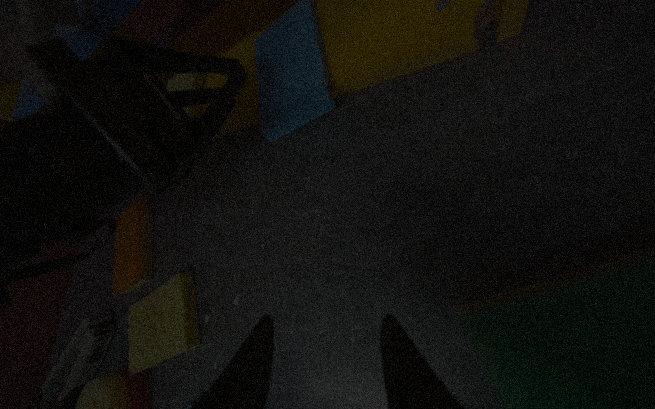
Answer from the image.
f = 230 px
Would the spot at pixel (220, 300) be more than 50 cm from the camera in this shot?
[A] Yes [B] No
[B] No
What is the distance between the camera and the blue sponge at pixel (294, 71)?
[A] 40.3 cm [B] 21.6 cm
[B] 21.6 cm
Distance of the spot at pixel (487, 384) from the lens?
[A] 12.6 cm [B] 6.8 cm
[A] 12.6 cm
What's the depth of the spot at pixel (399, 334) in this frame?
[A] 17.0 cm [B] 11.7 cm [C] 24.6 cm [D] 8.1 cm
[D] 8.1 cm
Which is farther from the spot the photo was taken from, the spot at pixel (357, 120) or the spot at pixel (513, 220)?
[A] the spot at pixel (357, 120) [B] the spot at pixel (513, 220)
[A] the spot at pixel (357, 120)
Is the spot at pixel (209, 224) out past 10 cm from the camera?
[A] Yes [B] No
[A] Yes
